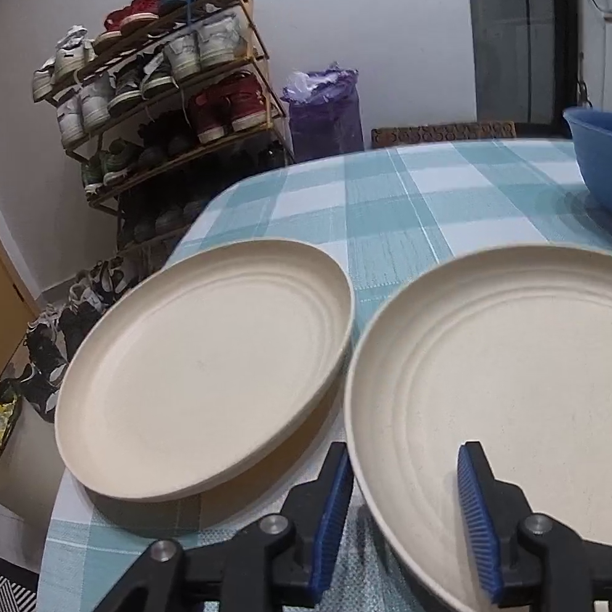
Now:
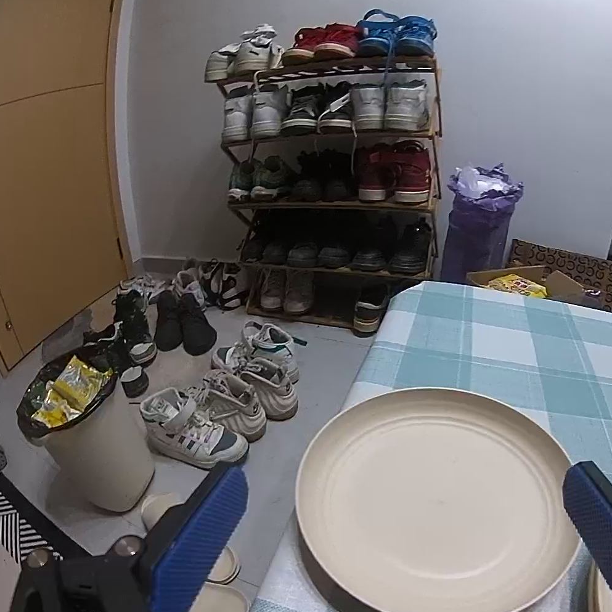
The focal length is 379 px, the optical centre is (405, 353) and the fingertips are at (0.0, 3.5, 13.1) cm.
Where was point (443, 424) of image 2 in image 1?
[211, 288]
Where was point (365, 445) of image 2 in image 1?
[127, 341]
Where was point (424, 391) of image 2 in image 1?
[189, 261]
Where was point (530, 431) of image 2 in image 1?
[300, 255]
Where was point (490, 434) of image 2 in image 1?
[261, 277]
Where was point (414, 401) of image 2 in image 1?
[181, 277]
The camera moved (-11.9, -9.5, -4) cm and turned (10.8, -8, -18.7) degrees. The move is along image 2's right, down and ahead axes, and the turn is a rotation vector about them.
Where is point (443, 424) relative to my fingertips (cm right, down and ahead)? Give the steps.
Same point in image 1: (211, 288)
Lens distortion: too large to triangulate
Depth ≈ 31.0 cm
Right of the camera = (x − centre x) × depth / focal length = (443 − 405) × 31.0 / 379 = 3.1 cm
Down from the camera = (y − centre y) × depth / focal length = (424 − 353) × 31.0 / 379 = 5.8 cm
From the fingertips = (right, down, depth) − fingertips = (3.1, 5.8, 31.0) − (0.0, 3.5, 13.1) = (3.1, 2.3, 17.9) cm
Would the fingertips close on that exact spot? no
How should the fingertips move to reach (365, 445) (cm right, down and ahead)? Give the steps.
Same point in image 1: (127, 341)
Lens distortion: too large to triangulate
Depth ≈ 28.4 cm
Right of the camera = (x − centre x) × depth / focal length = (365 − 405) × 28.4 / 379 = -3.0 cm
Down from the camera = (y − centre y) × depth / focal length = (445 − 353) × 28.4 / 379 = 6.9 cm
From the fingertips = (right, down, depth) − fingertips = (-3.0, 6.9, 28.4) − (0.0, 3.5, 13.1) = (-3.0, 3.4, 15.3) cm
Would the fingertips close on that exact spot? no
